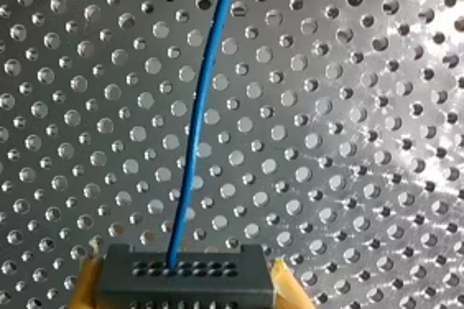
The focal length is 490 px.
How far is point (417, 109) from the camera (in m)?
0.28
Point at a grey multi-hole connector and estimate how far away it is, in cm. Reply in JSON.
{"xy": [208, 295], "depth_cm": 11.5}
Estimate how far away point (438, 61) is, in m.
0.28
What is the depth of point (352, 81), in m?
0.28
